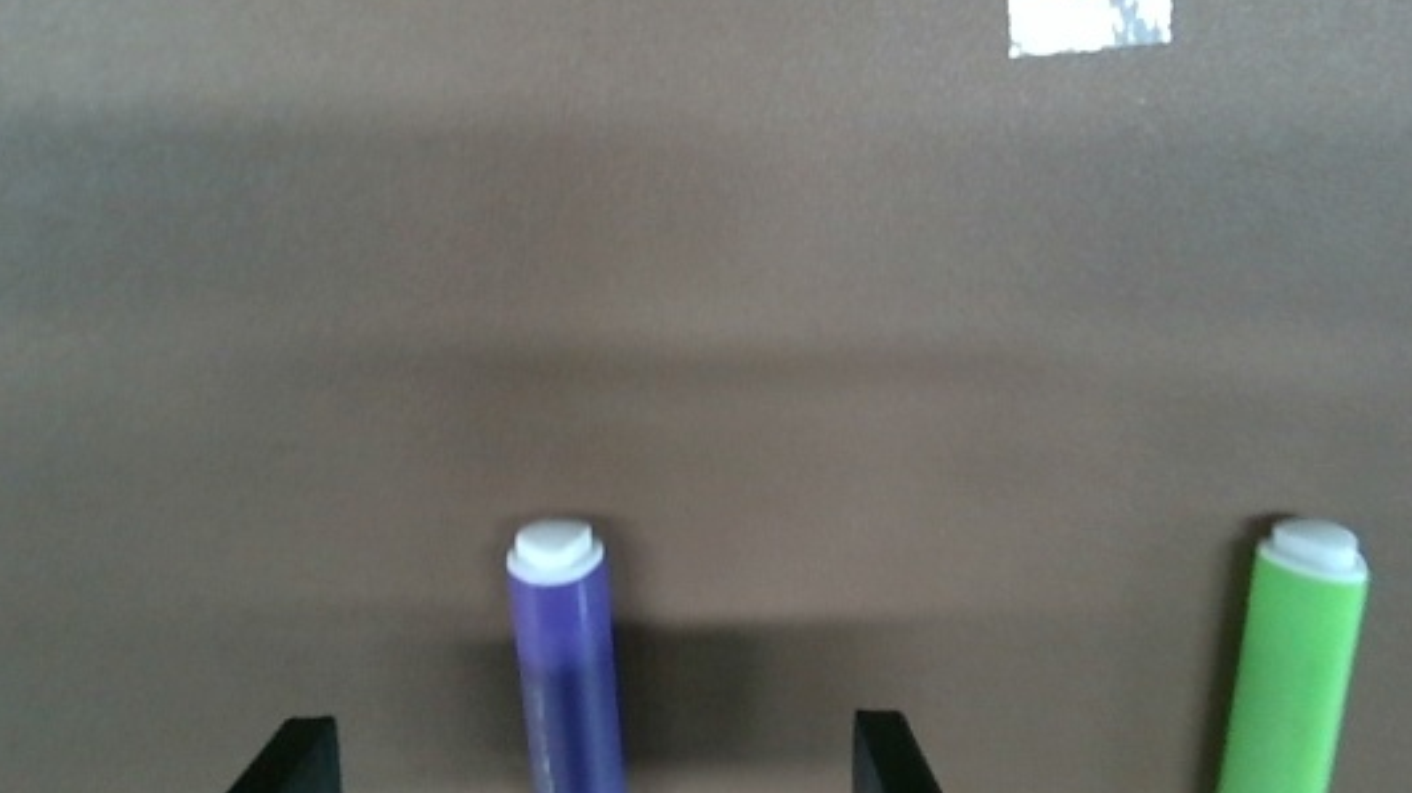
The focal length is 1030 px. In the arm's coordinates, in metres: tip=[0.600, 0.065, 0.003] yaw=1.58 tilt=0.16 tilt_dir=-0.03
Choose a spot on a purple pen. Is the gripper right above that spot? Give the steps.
Purple pen: pixel (571, 743)
Where the gripper would land: (601, 731)
Gap right in the image ≈ -0.005 m
Gap up in the image ≈ -0.002 m
Image right, in the arm's axes = (cos(yaw), sin(yaw)) = (cos(1.58), sin(1.58)) = (-0.009, 1.000)
Image up, in the arm's axes = (-sin(yaw), cos(yaw)) = (-1.000, -0.009)
Move = gap right × image right + gap up × image up = -0.005 × (-0.009, 1.000) + (-0.002) × (-1.000, -0.009) = (0.002, -0.005) m
Target = tip + move = (0.600, 0.065) + (0.002, -0.005) = (0.602, 0.060) m
Length of the move = √(0.002² + (-0.005)²) = 0.005 m
Lined up (within 0.02 m)? 0.005 < 0.02, so yes
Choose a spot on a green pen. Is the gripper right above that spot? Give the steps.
Green pen: pixel (1288, 706)
Where the gripper would land: (601, 731)
Gap right in the image ≈ 0.113 m
Gap up in the image ≈ 0.002 m
Image right, in the arm's axes = (cos(yaw), sin(yaw)) = (cos(1.58), sin(1.58)) = (-0.009, 1.000)
Image up, in the arm's axes = (-sin(yaw), cos(yaw)) = (-1.000, -0.009)
Move = gap right × image right + gap up × image up = 0.113 × (-0.009, 1.000) + 0.002 × (-1.000, -0.009) = (-0.003, 0.113) m
Target = tip + move = (0.600, 0.065) + (-0.003, 0.113) = (0.597, 0.178) m
Length of the move = √((-0.003)² + 0.113²) = 0.113 m
Lined up (within 0.02 m)? 0.113 ≥ 0.02, so no
